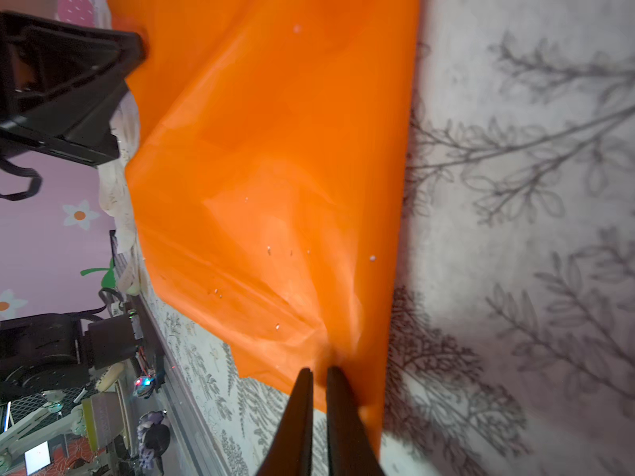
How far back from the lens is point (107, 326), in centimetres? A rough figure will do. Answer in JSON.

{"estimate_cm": 39}

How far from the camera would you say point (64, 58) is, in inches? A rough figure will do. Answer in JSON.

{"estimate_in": 7}

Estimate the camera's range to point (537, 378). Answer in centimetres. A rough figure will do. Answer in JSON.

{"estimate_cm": 6}

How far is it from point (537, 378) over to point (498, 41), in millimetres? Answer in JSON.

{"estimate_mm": 70}

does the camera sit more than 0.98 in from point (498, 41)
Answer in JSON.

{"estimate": true}

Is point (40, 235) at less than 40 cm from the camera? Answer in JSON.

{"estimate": false}

